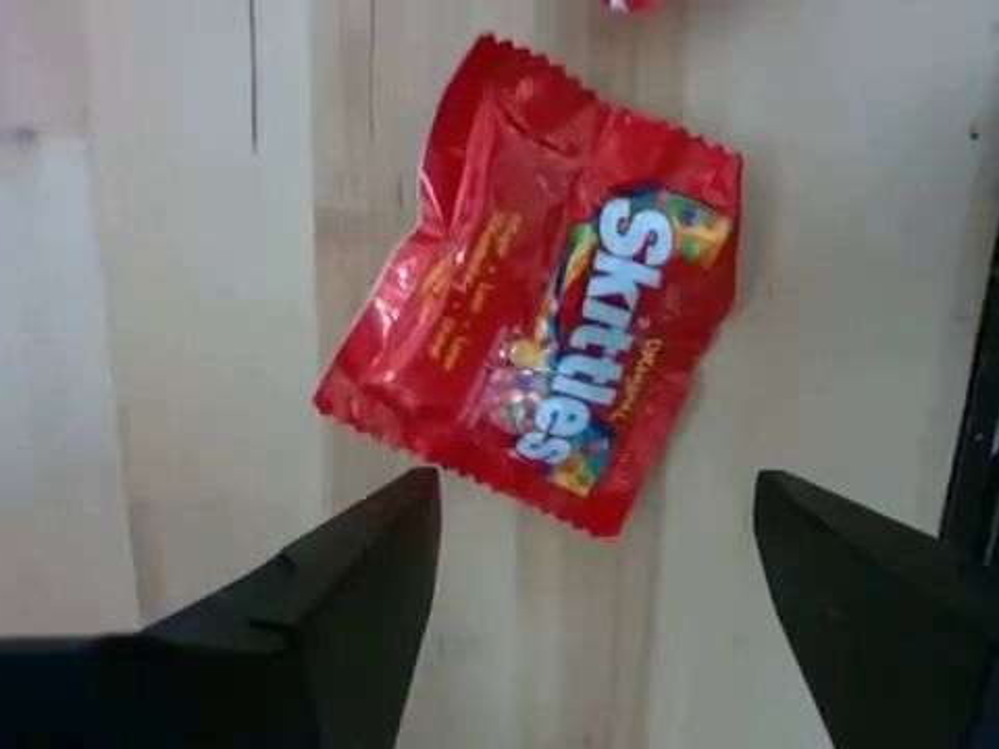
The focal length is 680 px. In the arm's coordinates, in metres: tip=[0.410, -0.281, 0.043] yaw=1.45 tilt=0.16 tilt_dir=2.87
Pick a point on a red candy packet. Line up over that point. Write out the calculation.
Red candy packet: at (533, 281)
Where the gripper would land: (586, 451)
Error right in the image ≈ -0.010 m
Error up in the image ≈ 0.033 m
Image right, in the arm's axes = (cos(yaw), sin(yaw)) = (cos(1.45), sin(1.45)) = (0.121, 0.993)
Image up, in the arm's axes = (-sin(yaw), cos(yaw)) = (-0.993, 0.121)
Move = error right × image right + error up × image up = -0.010 × (0.121, 0.993) + 0.033 × (-0.993, 0.121) = (-0.034, -0.006) m
Goal = tip + move = (0.410, -0.281) + (-0.034, -0.006) = (0.376, -0.287) m
Length of the move = √((-0.034)² + (-0.006)²) = 0.035 m
Lined up to begin with (within 0.02 m)? 0.035 ≥ 0.02, so no
